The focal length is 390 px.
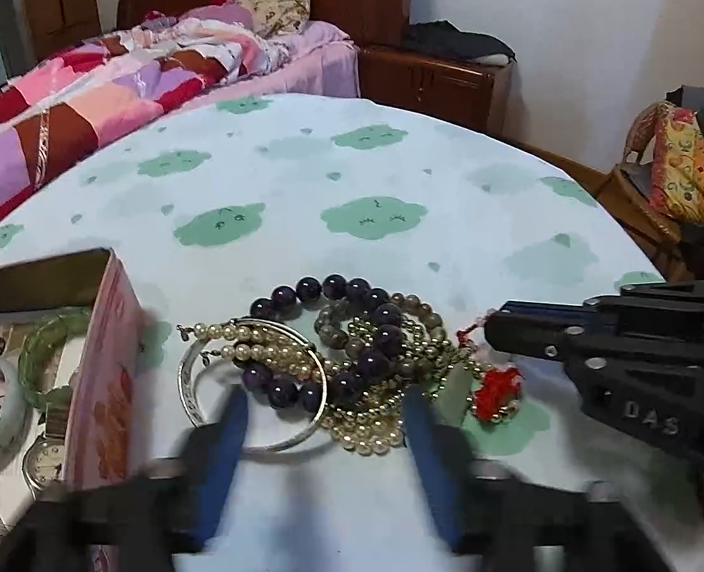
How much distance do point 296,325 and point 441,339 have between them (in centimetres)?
7.4

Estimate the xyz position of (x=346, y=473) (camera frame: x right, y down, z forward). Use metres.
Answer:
(-0.001, 0.076, 0.146)

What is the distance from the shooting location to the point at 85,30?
215.3 cm

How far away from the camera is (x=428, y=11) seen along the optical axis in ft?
4.50

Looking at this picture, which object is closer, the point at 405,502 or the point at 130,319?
the point at 405,502

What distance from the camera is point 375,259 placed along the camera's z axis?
237 mm

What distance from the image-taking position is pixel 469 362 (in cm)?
17.9

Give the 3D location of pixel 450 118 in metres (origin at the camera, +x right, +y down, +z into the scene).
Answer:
(0.366, -0.611, 1.302)

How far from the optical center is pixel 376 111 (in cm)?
38.8

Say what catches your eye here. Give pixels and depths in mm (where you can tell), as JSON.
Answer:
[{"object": "green bangle", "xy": [48, 339]}, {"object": "red cord", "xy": [498, 396]}, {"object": "wristwatch", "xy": [42, 459], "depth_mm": 113}, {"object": "pink tin box", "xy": [102, 364], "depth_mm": 139}]

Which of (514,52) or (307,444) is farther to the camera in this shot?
(514,52)

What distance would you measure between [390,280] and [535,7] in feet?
5.36

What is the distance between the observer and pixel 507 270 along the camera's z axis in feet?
0.75

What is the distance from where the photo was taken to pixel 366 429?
15.5 cm

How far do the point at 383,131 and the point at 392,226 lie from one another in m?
0.15

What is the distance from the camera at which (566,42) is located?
1.19 metres

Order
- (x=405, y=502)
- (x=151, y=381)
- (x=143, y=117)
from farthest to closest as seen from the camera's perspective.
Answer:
1. (x=143, y=117)
2. (x=151, y=381)
3. (x=405, y=502)

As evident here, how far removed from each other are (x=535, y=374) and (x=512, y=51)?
1654 millimetres
